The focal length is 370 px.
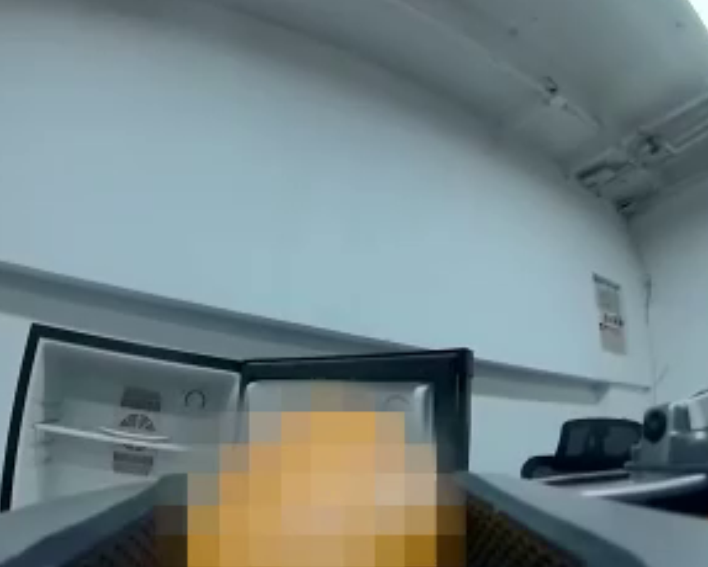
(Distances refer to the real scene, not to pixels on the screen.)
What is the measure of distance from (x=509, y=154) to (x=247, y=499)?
2623mm

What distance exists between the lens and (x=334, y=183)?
1.63 metres

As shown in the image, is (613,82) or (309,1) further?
(613,82)

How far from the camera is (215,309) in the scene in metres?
1.27

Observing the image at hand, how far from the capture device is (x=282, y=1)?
1678mm

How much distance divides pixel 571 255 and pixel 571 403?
944 mm

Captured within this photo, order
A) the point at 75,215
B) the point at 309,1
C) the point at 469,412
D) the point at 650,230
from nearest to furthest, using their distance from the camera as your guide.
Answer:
the point at 469,412, the point at 75,215, the point at 309,1, the point at 650,230

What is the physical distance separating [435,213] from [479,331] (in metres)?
0.62

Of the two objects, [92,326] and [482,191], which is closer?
[92,326]

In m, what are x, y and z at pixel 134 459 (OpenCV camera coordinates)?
(-0.484, 0.397, 0.696)

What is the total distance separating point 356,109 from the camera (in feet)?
5.99

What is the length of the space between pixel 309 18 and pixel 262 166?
100.6 cm

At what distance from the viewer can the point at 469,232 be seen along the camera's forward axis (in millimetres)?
1922

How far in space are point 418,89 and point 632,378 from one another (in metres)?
2.47

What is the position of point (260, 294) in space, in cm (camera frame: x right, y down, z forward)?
(-34.7, 4.1, 134.8)

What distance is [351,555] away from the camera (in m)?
0.06

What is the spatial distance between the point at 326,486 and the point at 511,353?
196.9cm

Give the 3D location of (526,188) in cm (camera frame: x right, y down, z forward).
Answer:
(111.0, -60.7, 227.5)

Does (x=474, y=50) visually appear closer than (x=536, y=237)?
Yes

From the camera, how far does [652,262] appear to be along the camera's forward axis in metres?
2.69

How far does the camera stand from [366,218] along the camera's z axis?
165.4cm

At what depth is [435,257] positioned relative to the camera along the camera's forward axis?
69.71 inches

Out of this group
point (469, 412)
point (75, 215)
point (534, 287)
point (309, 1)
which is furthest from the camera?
point (534, 287)
